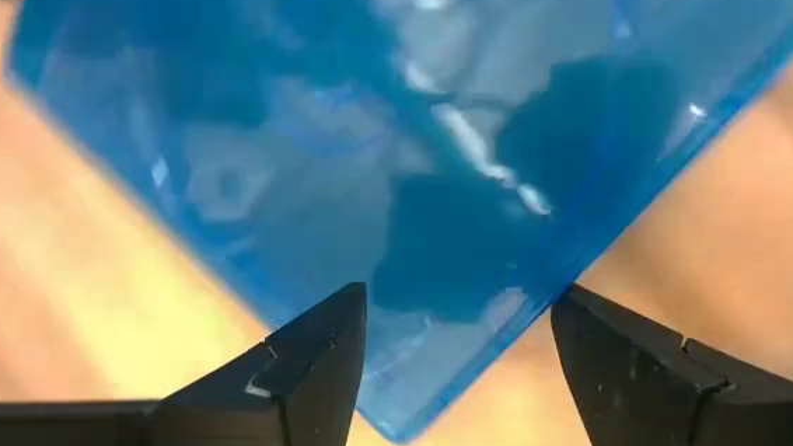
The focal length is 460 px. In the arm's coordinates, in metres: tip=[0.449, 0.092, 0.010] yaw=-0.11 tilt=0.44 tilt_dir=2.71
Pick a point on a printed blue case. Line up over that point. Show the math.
Printed blue case: pixel (416, 135)
Where the gripper would land: (489, 287)
Error right in the picture ≈ -0.021 m
Error up in the picture ≈ 0.040 m
Picture right, in the arm's axes = (cos(yaw), sin(yaw)) = (cos(-0.11), sin(-0.11)) = (0.994, -0.110)
Picture up, in the arm's axes = (-sin(yaw), cos(yaw)) = (0.110, 0.994)
Move = error right × picture right + error up × picture up = -0.021 × (0.994, -0.110) + 0.040 × (0.110, 0.994) = (-0.016, 0.042) m
Target = tip + move = (0.449, 0.092) + (-0.016, 0.042) = (0.433, 0.134) m
Length of the move = √((-0.016)² + 0.042²) = 0.045 m
Already lined up (within 0.02 m)? 0.045 ≥ 0.02, so no
